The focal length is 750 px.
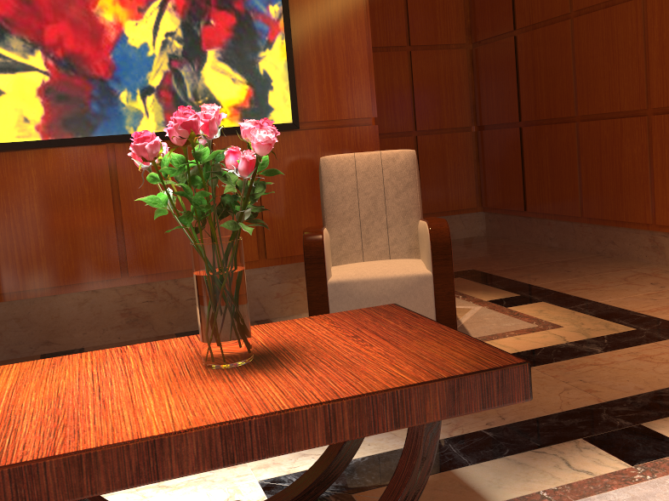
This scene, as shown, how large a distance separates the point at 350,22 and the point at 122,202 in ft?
5.68

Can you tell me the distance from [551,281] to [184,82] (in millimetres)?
2687

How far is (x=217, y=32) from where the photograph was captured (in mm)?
4247

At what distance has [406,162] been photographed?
13.5ft

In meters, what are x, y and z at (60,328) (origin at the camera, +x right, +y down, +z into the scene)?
(-1.52, 0.43, 4.25)

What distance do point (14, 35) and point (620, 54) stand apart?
395cm

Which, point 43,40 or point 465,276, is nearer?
point 43,40

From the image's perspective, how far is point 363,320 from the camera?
2.07 meters

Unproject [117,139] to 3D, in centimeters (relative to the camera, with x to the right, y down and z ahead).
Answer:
(-119, -61, 413)

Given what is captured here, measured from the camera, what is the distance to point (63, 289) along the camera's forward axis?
4.22 metres

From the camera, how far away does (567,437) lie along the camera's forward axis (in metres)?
2.49

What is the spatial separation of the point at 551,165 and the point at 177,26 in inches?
135

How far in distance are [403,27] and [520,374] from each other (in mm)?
5896

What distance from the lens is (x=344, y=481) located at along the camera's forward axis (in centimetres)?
232

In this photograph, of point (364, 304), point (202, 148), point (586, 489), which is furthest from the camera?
point (364, 304)

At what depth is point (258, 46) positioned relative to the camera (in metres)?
4.33

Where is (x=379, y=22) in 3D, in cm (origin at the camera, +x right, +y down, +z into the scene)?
(41, -211, 690)

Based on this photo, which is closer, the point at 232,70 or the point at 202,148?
the point at 202,148

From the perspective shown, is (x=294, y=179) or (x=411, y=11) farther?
(x=411, y=11)

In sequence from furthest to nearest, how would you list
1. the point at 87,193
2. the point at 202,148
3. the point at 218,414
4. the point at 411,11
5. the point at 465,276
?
1. the point at 411,11
2. the point at 465,276
3. the point at 87,193
4. the point at 202,148
5. the point at 218,414

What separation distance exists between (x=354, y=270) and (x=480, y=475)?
1.68 meters

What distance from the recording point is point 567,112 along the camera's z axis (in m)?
5.94

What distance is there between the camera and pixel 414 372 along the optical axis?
1.57 m
